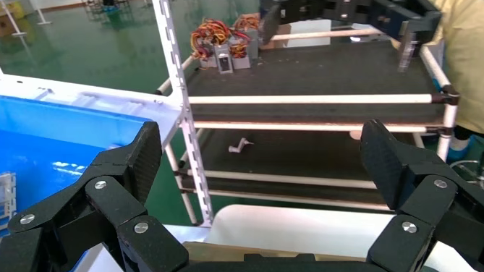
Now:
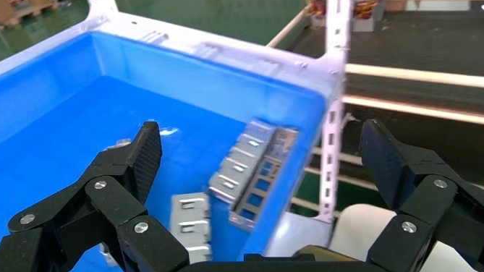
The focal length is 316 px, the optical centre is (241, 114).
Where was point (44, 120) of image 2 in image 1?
out of view
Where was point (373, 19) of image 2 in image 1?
[249, 58]
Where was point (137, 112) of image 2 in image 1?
[18, 154]
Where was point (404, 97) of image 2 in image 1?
[270, 118]
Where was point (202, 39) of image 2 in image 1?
[81, 90]
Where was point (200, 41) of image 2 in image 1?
[79, 92]
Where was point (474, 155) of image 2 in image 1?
[339, 157]
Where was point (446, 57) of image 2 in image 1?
[300, 83]
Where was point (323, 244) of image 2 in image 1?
[205, 244]
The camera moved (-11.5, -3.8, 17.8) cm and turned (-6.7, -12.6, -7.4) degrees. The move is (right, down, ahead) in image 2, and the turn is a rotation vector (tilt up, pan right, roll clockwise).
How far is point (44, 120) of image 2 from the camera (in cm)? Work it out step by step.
In image 1: out of view, so can't triangulate
Depth by eye ~ 41.1 cm
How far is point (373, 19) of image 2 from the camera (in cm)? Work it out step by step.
In image 1: (249, 58)
Lens distortion: small
With the camera's turn undone = (249, 58) rotated by (6.7, 12.6, 7.4) degrees = (331, 23)
Parallax in x = 331 - 373 = -42 px
Pixels from centre = 331 - 241 = 90 px
Depth = (focal length * move right - pixels from centre * move ahead) / parallax = (316 * (-11.5) - 90 * 17.8) / (-42) = (-3634 - 1602) / (-42) = -5236 / (-42) = 124.7 cm
